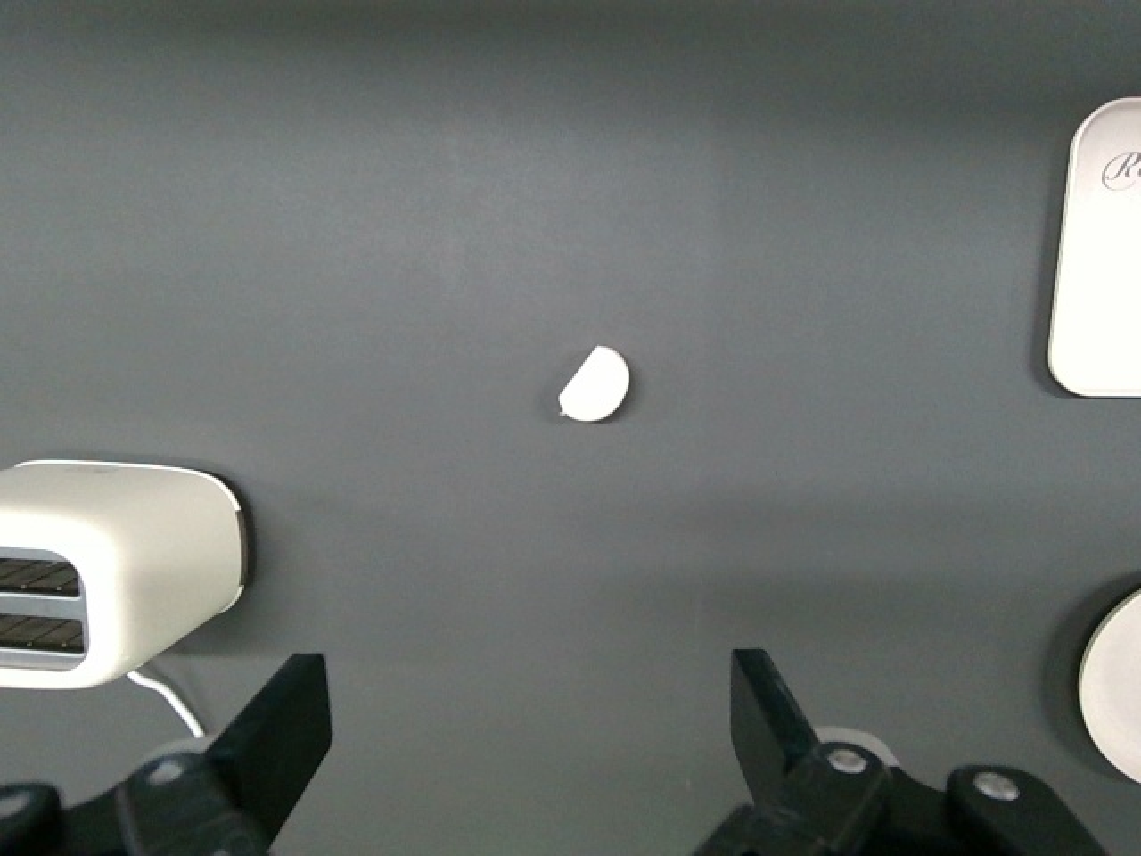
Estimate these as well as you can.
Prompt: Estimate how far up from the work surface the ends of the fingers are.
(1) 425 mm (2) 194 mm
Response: (1)

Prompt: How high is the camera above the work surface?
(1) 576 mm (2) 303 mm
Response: (1)

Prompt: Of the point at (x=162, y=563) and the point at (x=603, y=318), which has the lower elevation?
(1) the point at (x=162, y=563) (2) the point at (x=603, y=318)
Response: (2)

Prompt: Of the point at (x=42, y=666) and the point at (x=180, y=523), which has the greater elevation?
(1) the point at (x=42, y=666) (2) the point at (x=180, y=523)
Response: (1)

